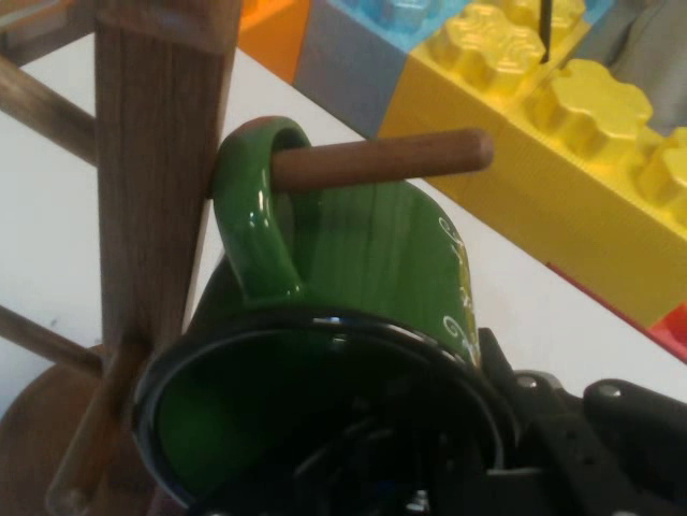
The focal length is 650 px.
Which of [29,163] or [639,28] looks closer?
[29,163]

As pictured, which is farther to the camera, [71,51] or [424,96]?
[424,96]

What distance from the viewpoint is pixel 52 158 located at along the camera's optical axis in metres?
0.488

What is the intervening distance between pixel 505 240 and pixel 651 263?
0.439 metres

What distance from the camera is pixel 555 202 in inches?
36.33

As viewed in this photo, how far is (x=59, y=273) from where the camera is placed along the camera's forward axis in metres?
0.431

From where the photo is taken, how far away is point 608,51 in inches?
47.24

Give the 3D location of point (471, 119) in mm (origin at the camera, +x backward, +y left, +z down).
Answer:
(-922, -180, -195)

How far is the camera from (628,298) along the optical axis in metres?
0.954

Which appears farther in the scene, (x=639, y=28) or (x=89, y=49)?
(x=639, y=28)

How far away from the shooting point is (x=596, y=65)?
3.077ft

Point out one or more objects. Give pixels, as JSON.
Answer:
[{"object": "green mug", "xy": [366, 269]}, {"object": "peg", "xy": [376, 159]}]

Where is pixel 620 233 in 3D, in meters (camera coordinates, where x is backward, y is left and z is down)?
(-0.893, -0.377, -0.032)

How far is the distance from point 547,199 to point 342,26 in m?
0.387

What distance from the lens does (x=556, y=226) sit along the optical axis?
3.101 feet

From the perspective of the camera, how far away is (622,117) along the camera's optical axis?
873 millimetres

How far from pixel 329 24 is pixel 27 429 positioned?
2.516 feet

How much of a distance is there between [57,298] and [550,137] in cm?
68.8
